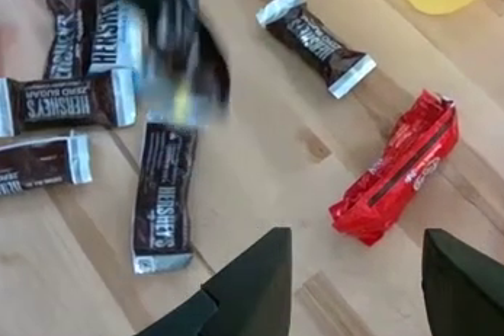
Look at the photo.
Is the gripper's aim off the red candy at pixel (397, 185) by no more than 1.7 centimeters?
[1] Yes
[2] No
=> 2
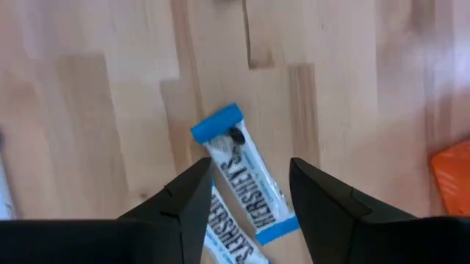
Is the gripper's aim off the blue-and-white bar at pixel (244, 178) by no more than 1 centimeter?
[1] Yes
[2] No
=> 2
